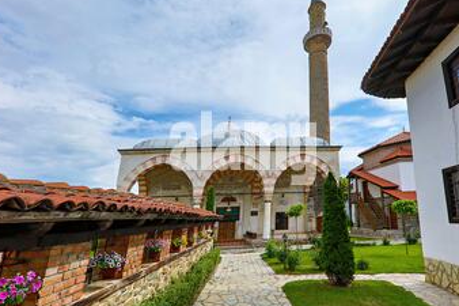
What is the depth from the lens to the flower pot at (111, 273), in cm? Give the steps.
Edges: (100, 273), (121, 272)
Real size across the view ≈ 27.9 cm
Size in pixels = √((121 - 100)² + (273 - 272)²) = 21 px
Focal length ≈ 260 px
Distance from the camera = focal length × real size / size in pixels = 260 × 27.9 / 21 = 345.4 cm
